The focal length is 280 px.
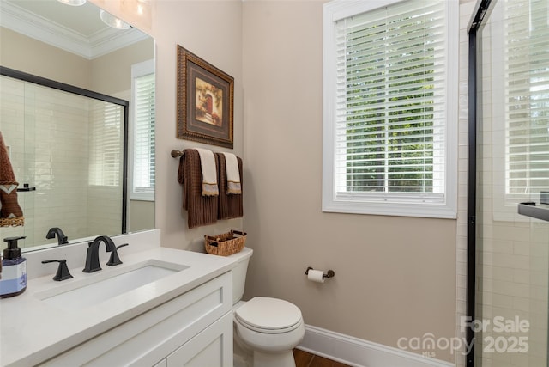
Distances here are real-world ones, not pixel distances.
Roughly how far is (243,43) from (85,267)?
189 centimetres

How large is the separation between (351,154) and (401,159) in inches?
12.1

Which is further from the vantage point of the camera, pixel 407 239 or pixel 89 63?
pixel 407 239

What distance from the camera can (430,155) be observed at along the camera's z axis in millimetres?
1629

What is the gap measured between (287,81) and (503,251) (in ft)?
5.22

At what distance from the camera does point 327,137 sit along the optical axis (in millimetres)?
1866

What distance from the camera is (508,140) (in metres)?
1.13

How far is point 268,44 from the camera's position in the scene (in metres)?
2.09

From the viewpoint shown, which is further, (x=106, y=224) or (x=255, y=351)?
(x=255, y=351)

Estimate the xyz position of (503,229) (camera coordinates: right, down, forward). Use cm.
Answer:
(97, 19, 117)

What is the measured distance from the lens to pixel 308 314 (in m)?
1.94

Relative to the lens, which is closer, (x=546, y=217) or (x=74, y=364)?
(x=74, y=364)

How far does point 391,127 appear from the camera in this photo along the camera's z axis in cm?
174

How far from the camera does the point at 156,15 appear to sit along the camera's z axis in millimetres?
1482

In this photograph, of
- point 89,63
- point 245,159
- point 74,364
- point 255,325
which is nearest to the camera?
point 74,364

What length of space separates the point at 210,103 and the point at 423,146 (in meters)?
1.37

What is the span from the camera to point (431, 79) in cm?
162

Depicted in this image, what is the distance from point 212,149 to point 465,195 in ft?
5.06

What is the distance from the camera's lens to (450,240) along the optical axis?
61.0 inches

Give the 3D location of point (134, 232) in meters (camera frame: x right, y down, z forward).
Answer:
(-0.69, 0.24, 1.36)

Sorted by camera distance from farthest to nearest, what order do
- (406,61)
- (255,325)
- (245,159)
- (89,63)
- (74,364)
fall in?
(245,159), (406,61), (255,325), (89,63), (74,364)

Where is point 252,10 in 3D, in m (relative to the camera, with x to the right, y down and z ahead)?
(-0.17, -1.35, 2.16)

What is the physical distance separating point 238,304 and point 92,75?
1.44 m
